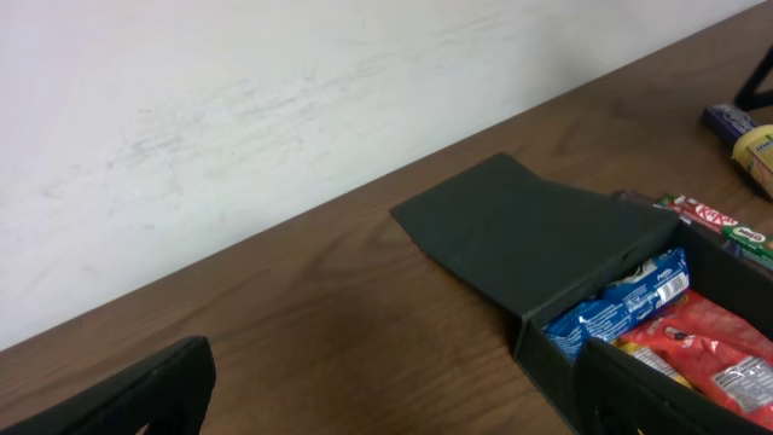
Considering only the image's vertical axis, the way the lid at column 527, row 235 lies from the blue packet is up.
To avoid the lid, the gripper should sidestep left.
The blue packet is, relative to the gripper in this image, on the right.
